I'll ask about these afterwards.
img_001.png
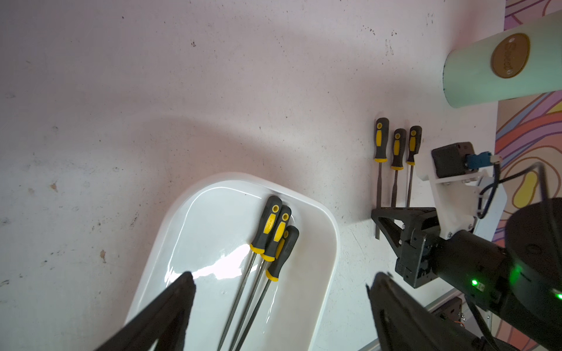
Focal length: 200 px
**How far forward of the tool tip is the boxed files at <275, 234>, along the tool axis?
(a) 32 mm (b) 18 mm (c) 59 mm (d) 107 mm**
d

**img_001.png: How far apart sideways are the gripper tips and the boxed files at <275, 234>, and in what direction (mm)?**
8 mm left

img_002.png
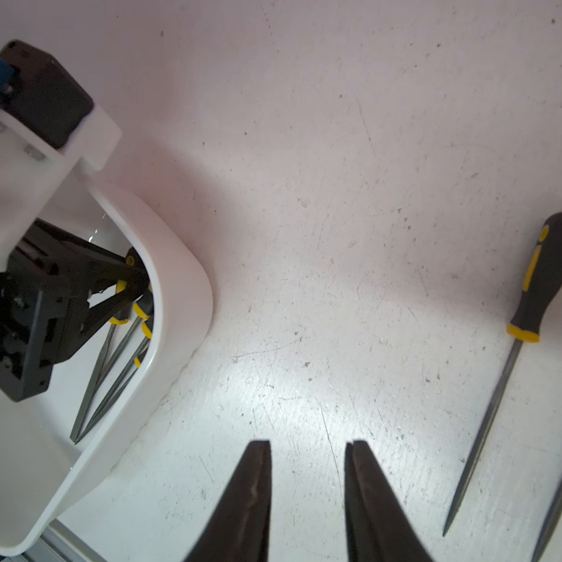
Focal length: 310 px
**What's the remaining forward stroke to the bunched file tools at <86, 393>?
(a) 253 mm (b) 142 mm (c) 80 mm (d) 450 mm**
b

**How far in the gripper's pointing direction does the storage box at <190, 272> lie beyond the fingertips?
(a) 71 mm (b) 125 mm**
b

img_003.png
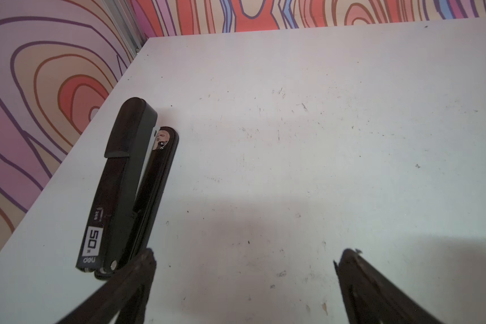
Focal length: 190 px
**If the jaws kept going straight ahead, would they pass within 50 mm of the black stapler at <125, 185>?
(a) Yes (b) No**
b

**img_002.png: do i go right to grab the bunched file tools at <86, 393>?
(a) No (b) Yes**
a

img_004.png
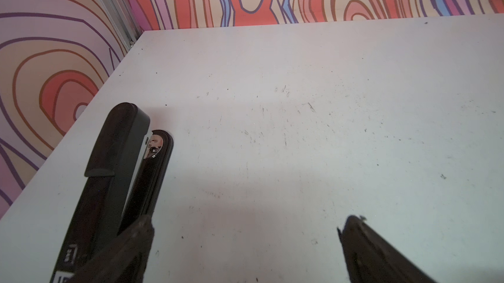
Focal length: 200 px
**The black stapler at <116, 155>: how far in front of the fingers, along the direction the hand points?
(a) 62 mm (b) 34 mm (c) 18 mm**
a

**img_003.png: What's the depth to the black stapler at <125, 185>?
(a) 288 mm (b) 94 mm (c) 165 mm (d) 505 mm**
c

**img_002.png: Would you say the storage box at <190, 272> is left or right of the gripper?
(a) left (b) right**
a

